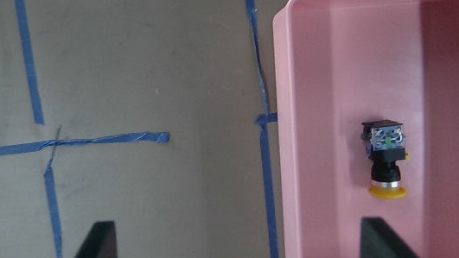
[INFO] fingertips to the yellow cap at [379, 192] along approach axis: 24.9 centimetres
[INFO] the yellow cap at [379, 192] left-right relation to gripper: Right
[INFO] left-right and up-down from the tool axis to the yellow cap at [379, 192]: 16.6 centimetres right, 8.1 centimetres down
